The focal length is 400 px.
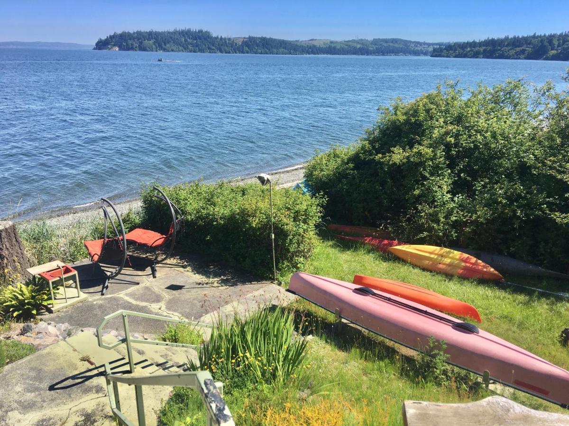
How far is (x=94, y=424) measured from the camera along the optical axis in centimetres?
412

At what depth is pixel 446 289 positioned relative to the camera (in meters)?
8.72

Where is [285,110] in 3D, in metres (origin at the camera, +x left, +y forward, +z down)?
(-0.09, 47.81, -12.38)

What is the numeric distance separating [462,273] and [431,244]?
1.56 meters

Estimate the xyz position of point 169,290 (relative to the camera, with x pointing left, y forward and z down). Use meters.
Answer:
(2.36, 8.20, 1.60)

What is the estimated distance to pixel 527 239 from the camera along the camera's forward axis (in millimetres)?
9977

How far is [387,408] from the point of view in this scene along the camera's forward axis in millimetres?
4469

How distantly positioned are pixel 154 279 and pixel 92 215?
902cm

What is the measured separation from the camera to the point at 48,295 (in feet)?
24.0

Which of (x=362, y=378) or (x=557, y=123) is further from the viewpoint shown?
(x=557, y=123)

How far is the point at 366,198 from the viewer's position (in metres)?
12.8

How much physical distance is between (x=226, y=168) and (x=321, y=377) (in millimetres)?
21669

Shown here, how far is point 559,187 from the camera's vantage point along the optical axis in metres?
9.81

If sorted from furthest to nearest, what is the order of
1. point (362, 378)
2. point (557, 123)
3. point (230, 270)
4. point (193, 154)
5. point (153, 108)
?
1. point (153, 108)
2. point (193, 154)
3. point (557, 123)
4. point (230, 270)
5. point (362, 378)

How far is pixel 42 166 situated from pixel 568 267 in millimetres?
25837

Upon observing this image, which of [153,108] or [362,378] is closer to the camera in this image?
[362,378]

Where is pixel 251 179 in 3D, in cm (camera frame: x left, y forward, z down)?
(189, 2256, -192)

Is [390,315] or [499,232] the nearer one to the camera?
[390,315]

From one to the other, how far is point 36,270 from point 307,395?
562cm

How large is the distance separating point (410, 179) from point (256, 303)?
6571 mm

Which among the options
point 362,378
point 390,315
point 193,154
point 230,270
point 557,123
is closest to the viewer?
point 362,378

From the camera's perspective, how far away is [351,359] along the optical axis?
602 centimetres

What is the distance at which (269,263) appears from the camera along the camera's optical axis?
9.02 meters
